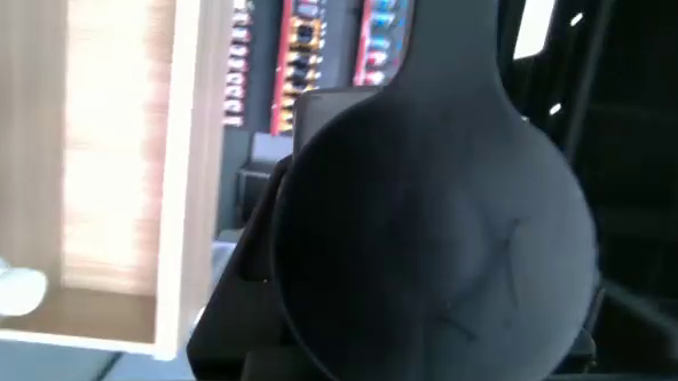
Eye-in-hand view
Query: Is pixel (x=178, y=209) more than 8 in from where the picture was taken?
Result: yep
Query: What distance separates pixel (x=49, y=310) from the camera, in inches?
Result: 21.9 in
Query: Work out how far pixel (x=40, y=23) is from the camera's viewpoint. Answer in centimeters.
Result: 46.2 cm
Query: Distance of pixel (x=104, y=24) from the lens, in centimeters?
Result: 51.3 cm
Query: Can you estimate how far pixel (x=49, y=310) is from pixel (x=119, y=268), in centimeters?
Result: 11.2 cm
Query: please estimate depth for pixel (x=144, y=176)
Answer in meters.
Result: 0.560 m
